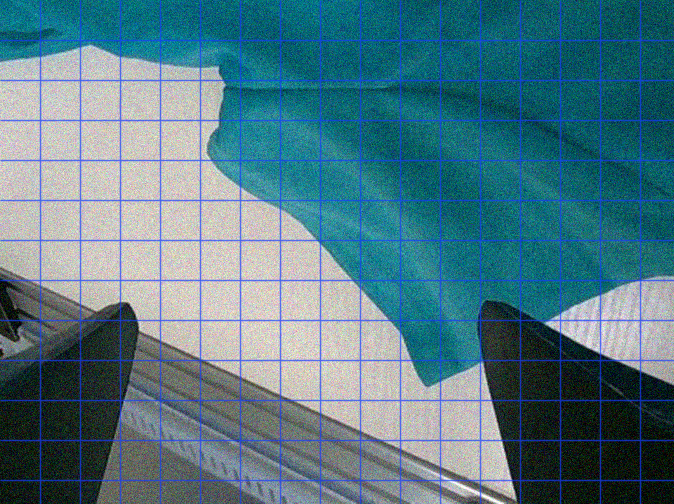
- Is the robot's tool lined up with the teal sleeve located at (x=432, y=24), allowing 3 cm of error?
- no
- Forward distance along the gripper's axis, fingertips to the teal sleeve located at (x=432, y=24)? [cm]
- ~9.2 cm
